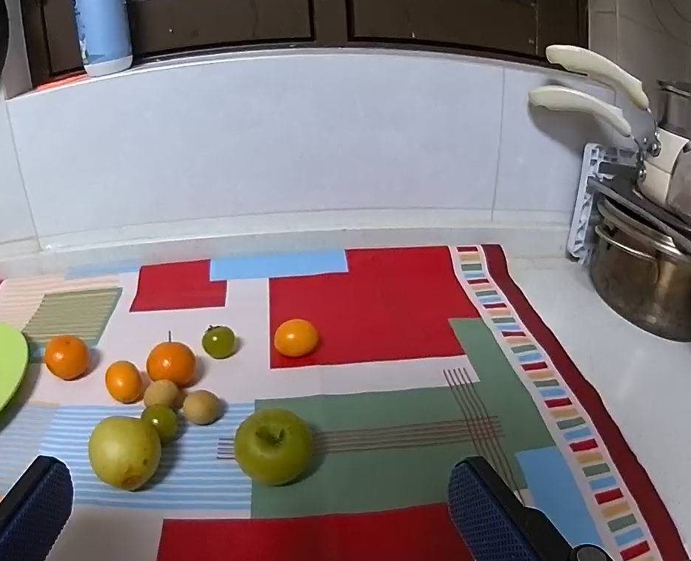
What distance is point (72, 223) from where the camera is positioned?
48.8 cm

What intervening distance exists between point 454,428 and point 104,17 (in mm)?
528

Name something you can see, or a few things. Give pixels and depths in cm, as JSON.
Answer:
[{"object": "pump bottle", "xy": [103, 21], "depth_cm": 39.1}, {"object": "pale yellow-green pear", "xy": [125, 452], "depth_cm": 23.9}, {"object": "green apple", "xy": [275, 447], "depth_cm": 25.4}, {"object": "little green fruit", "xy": [160, 421], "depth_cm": 28.7}]

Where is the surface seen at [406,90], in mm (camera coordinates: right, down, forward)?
(76, -214, 484)

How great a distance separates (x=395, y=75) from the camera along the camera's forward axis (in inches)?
18.65

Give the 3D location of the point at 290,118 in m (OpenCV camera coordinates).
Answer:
(-0.055, -0.180, 0.480)

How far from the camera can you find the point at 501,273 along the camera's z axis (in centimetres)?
53.1

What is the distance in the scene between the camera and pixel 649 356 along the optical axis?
413mm

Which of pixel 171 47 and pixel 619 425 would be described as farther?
pixel 171 47

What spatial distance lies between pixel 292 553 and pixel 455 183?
1.486 ft

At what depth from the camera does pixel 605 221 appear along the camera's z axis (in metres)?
0.480

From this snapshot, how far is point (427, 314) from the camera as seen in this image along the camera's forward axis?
45.5 cm

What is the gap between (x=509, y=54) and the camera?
538mm

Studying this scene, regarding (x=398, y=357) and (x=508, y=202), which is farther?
(x=508, y=202)

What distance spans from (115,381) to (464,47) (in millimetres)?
555

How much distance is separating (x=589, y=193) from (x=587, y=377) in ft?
0.885

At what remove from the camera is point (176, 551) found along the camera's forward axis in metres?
0.219

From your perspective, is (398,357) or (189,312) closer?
(398,357)
